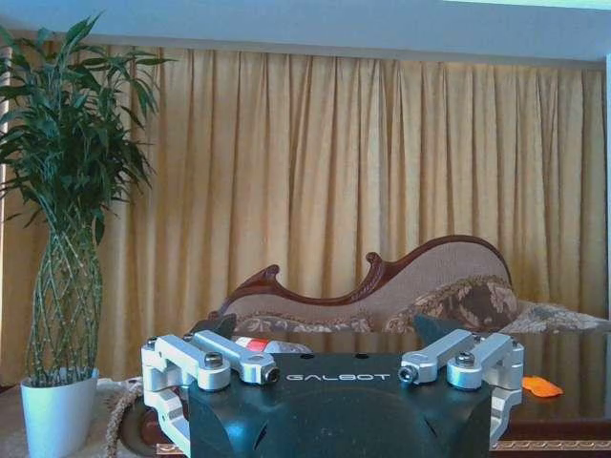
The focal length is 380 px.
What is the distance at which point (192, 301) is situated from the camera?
2576 millimetres

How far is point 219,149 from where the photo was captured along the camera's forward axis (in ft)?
8.508

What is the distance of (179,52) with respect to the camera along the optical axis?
2563 millimetres

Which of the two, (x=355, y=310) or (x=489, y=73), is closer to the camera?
(x=355, y=310)

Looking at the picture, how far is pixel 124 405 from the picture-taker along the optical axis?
3.459 ft

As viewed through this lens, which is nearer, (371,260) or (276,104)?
(371,260)

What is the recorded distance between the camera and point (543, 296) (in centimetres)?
264.4

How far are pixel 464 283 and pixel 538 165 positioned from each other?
4.828ft

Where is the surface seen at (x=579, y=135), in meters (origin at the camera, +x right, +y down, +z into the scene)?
(2.032, -0.739, 2.794)

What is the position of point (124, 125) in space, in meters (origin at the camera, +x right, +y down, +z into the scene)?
(-1.230, -0.733, 2.509)

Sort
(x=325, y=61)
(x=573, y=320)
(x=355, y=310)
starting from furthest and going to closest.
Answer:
(x=325, y=61), (x=355, y=310), (x=573, y=320)

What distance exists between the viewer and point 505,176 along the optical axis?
2.752 m

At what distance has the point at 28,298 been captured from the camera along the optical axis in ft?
8.147

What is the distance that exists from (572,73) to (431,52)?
1231 millimetres

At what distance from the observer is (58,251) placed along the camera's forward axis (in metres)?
1.837

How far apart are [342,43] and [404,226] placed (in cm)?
128.7

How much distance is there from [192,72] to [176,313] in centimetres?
166.2

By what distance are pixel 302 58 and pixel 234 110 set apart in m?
0.606

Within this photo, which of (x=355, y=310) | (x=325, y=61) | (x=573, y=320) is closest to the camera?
(x=573, y=320)

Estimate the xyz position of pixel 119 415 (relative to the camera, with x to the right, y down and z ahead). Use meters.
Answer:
(-0.538, 0.520, 1.069)

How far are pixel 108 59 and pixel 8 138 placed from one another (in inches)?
23.92

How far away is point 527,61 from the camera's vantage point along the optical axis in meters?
2.706

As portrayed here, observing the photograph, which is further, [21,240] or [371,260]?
[21,240]
